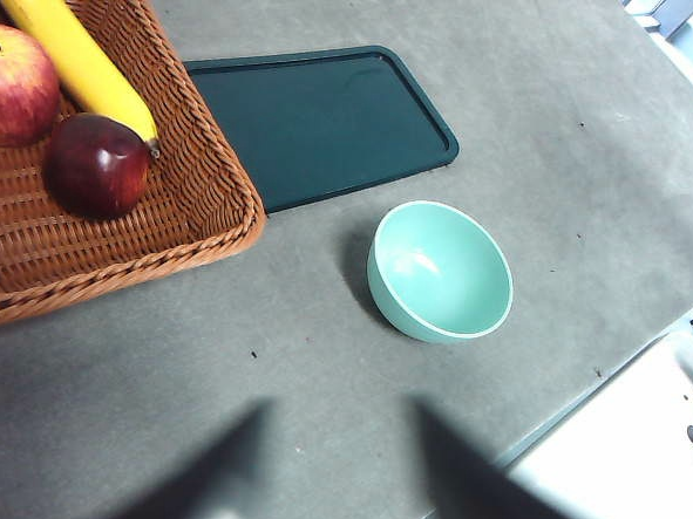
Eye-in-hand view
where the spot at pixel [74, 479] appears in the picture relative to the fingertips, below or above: below
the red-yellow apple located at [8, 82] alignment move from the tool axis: 202 mm left and 71 mm up
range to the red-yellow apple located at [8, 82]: 321 mm
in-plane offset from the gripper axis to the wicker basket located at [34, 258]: 197 mm left and 35 mm down
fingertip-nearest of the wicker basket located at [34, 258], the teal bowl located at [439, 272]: the wicker basket
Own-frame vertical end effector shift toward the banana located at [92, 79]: up
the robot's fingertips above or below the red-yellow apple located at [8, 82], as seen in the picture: below
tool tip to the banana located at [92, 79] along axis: 292 mm
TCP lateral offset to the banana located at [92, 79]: 174 mm left
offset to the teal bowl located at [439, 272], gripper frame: 85 mm right, 85 mm down and 336 mm forward
